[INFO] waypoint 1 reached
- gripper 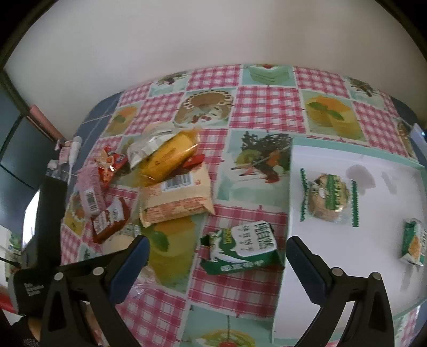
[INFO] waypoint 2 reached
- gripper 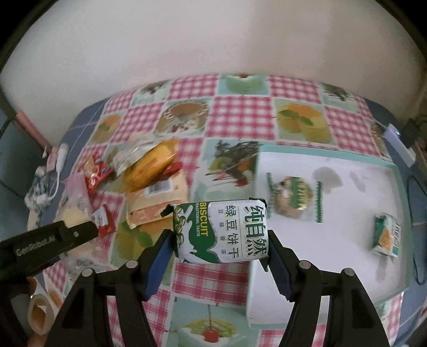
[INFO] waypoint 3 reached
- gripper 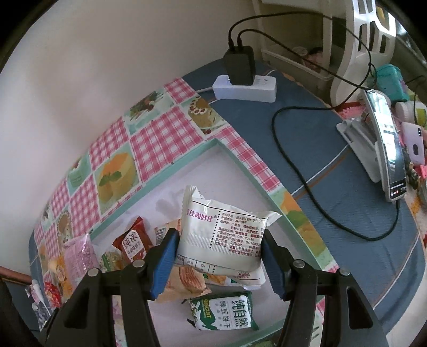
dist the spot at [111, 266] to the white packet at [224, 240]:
8.0 in
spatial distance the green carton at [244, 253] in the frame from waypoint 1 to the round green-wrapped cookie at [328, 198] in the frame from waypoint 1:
4.2 in
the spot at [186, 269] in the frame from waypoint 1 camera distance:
6.9 in
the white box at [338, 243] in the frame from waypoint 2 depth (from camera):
6.7 in
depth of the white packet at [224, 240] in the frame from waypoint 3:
4.0 in
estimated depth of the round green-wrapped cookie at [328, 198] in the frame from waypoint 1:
5.8 in
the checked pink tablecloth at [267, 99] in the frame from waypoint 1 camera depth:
10.3 in
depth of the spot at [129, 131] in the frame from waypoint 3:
12.2 in
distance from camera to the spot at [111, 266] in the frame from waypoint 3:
7.4 in
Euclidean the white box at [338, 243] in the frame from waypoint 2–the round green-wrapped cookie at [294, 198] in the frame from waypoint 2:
3.8 in
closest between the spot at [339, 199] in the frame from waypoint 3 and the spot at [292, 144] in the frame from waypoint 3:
the spot at [339, 199] in the frame from waypoint 3
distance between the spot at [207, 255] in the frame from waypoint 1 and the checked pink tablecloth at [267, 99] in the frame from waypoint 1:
10.8 in
